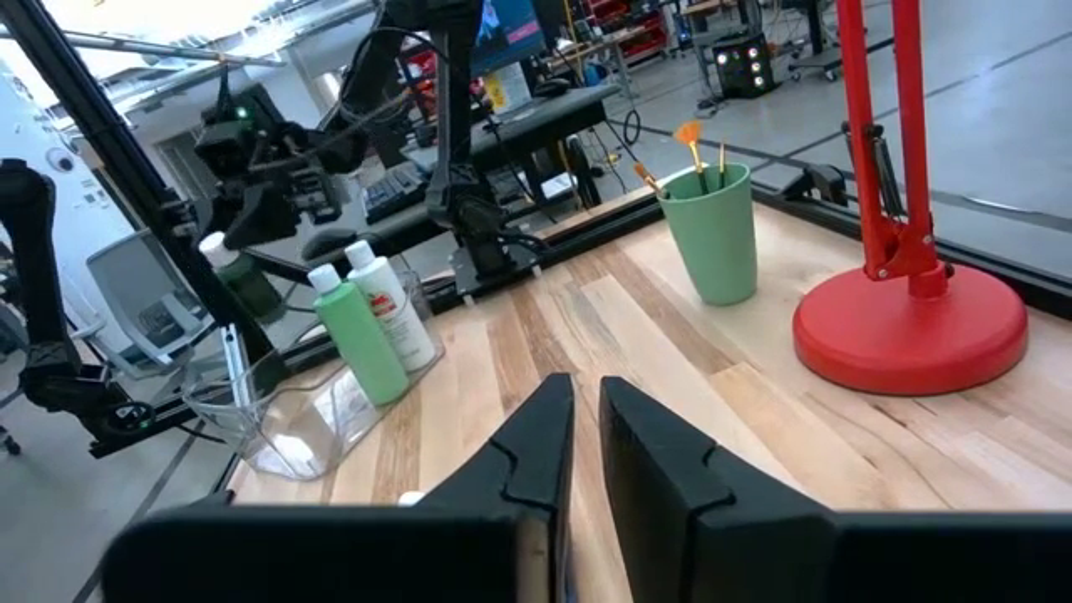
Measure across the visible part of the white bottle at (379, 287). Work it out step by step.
Actual size ≈ 16.4 cm
Opposite edges: (352, 245), (427, 362)
Apparent size = √((427 - 352)² + (362 - 245)²) = 139 px
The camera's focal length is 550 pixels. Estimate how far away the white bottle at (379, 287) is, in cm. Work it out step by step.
Distance from the camera = focal length × actual size / apparent size = 550 × 16.4 / 139 = 64.9 cm
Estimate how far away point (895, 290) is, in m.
0.422
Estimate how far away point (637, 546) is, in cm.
7.9
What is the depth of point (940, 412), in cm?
35.0
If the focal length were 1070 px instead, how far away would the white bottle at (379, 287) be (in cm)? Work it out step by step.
Distance from the camera = focal length × actual size / apparent size = 1070 × 16.4 / 139 = 126.2 cm
